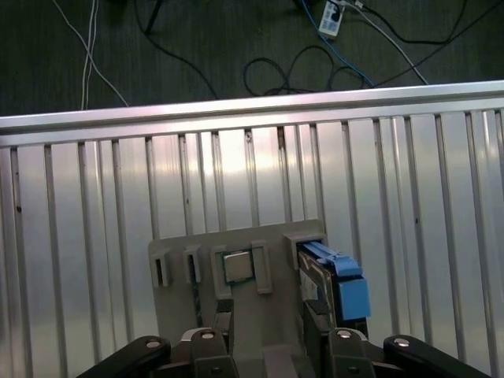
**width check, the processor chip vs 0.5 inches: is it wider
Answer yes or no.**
yes

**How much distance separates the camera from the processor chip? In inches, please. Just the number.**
14.0

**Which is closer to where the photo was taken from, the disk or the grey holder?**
disk

